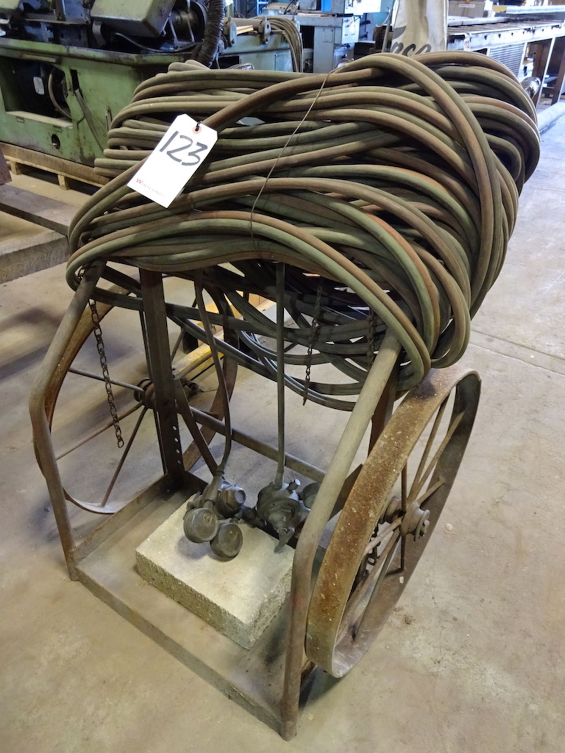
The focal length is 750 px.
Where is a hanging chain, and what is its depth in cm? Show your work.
Location: (104, 365)
Opposite edges: (83, 267), (121, 446)
Apparent size = √((121 - 83)² + (446 - 267)²) = 183 px
Real size ≈ 34.2 cm
Depth = focal length · real size / apparent size = 750 · 34.2 / 183 = 140.2 cm
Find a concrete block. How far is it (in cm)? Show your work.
Location: (218, 580)
Opposite edges: (137, 548), (283, 602)
Apparent size = √((283 - 137)² + (602 - 548)²) = 156 px
Real size ≈ 28.7 cm
Depth = focal length · real size / apparent size = 750 · 28.7 / 156 = 138.0 cm
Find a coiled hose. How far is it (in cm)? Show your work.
Location: (327, 206)
Opposite edges: (71, 229), (519, 191)
Apparent size = √((519 - 71)² + (229 - 191)²) = 450 px
Real size ≈ 62.9 cm
Depth = focal length · real size / apparent size = 750 · 62.9 / 450 = 104.8 cm
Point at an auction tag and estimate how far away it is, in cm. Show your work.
Location: (174, 160)
Opposite edges: (145, 196), (203, 125)
Apparent size = √((203 - 145)² + (196 - 125)²) = 92 px
Real size ≈ 13.0 cm
Depth = focal length · real size / apparent size = 750 · 13.0 / 92 = 106.0 cm
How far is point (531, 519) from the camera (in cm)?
168.5
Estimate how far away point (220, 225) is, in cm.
107.6
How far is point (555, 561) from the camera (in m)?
1.58
